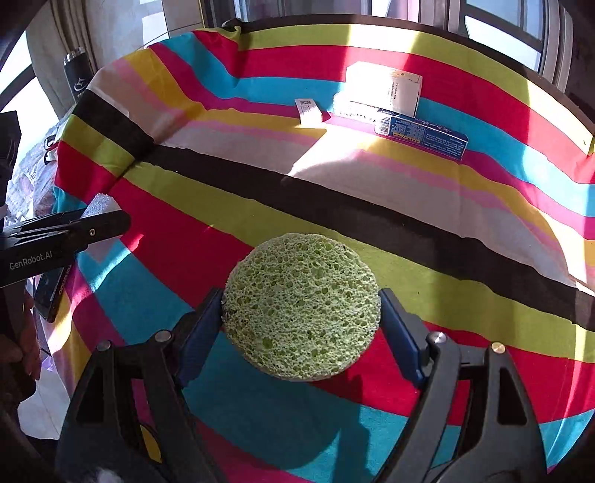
pixel (x=479, y=328) z distance from camera (cm):
12.1
pixel (x=254, y=400) camera distance (cm):
11.0
depth reading for pixel (x=290, y=423) (cm):
10.0
depth to pixel (x=363, y=274) (cm):
11.3
